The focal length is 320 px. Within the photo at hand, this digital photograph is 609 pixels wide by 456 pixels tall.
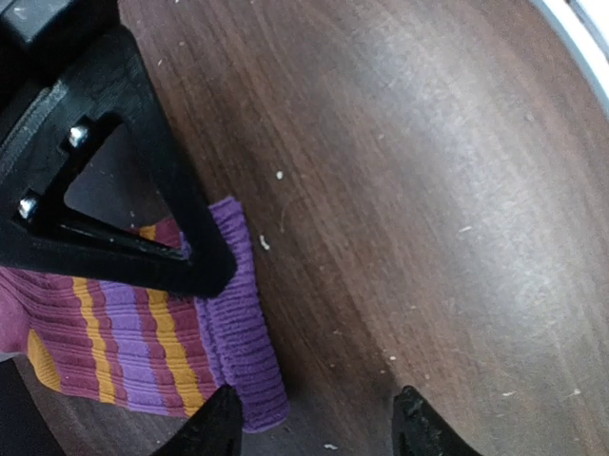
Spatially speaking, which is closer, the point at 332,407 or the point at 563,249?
the point at 563,249

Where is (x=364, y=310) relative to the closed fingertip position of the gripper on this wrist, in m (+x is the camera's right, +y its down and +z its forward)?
(0.016, -0.029, 0.010)

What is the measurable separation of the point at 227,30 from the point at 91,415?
0.219m

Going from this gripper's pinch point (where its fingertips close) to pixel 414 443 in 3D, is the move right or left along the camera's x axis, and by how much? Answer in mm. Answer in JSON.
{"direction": "right", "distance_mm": 27}

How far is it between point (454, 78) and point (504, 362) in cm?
9.9

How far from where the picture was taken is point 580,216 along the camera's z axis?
0.084 m

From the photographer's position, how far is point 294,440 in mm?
113

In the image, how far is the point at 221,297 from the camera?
104 millimetres

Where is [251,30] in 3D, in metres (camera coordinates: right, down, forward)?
(-0.023, -0.079, 0.104)

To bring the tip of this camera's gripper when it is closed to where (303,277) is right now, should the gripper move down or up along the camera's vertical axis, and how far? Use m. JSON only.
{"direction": "up", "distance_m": 0.039}

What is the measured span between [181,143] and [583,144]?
14.9cm

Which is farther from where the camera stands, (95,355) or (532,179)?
(95,355)

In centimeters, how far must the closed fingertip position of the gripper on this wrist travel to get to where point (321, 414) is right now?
2.2

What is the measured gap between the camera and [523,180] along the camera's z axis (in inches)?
3.47

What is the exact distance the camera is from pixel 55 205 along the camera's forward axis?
78 mm

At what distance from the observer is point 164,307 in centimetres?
11.3

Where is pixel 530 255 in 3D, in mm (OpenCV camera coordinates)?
(72, 6, 89)

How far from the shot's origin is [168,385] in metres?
0.115

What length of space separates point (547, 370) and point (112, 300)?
17.7 centimetres

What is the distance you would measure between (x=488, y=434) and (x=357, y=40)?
15.5 cm

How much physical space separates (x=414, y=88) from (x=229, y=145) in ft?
0.218

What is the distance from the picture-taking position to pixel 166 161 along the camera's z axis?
73 mm

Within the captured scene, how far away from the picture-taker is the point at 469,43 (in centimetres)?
8.8

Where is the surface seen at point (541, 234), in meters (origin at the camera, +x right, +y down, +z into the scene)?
(0.076, -0.001, 0.088)

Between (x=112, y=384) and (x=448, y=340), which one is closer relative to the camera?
(x=448, y=340)
